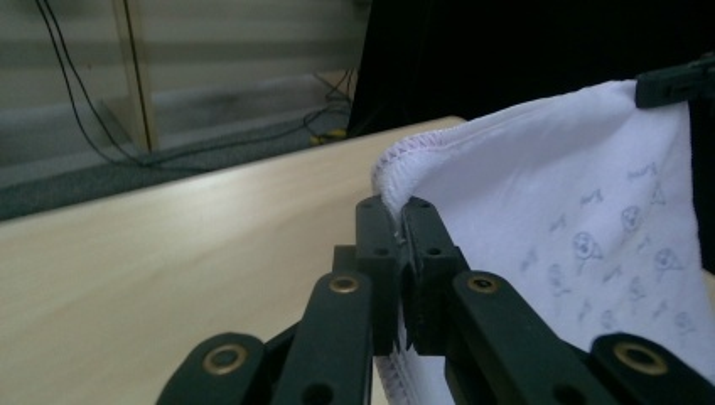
Operator: depth of the stitched hem at (397, 172)
(Unit: inches)
Robot: Roughly 5.0 inches.
Operator: depth of pixel (430, 259)
(Unit: inches)
Robot: Roughly 3.1 inches.
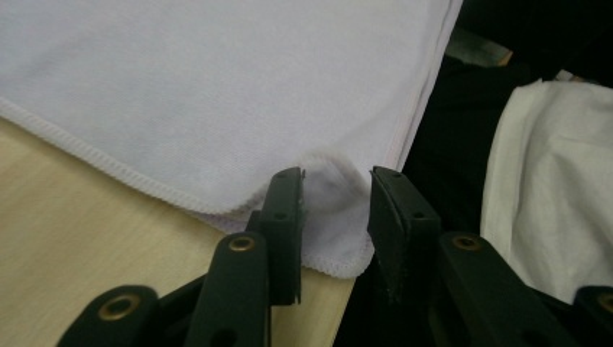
Operator: depth of the person at (548, 201)
(Unit: inches)
Robot: Roughly 8.2 inches.
Operator: depth of the towel at (217, 93)
(Unit: inches)
Robot: Roughly 6.7 inches.
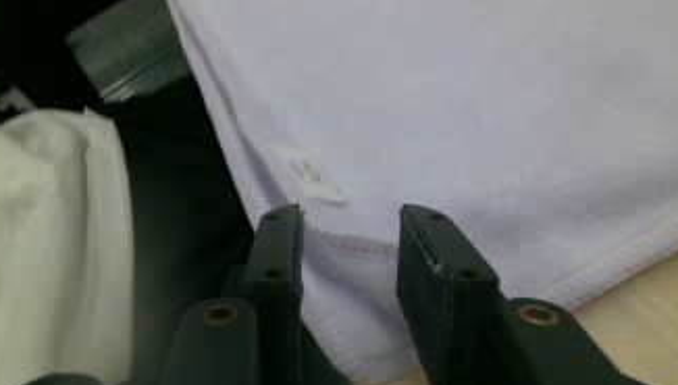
Operator: depth of the small label at (308, 171)
(Unit: inches)
Robot: Roughly 7.2 inches.
Operator: depth of the towel at (496, 98)
(Unit: inches)
Robot: Roughly 7.3 inches.
